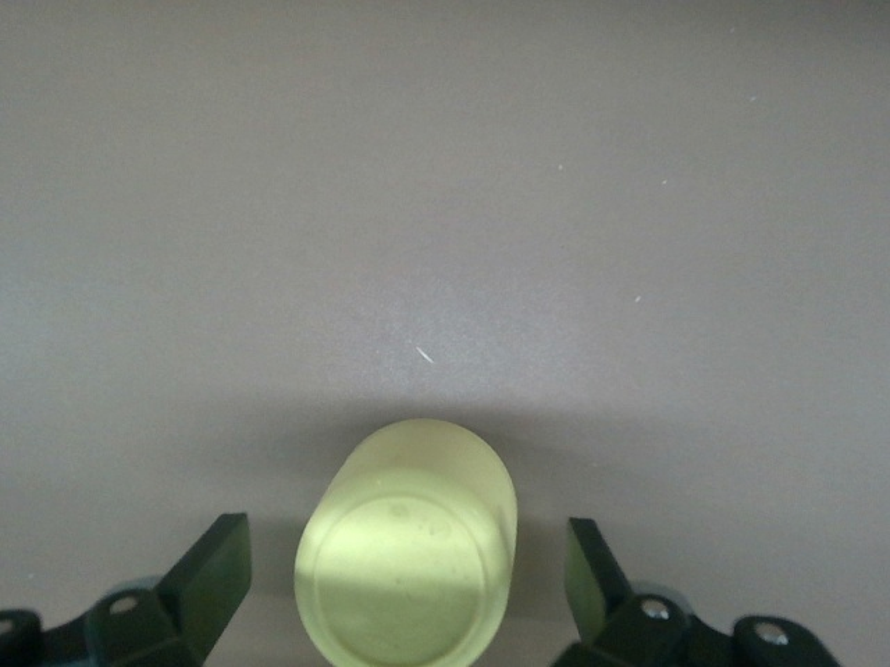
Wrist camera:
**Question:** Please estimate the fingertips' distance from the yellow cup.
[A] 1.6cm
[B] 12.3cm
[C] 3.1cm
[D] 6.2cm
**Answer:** C

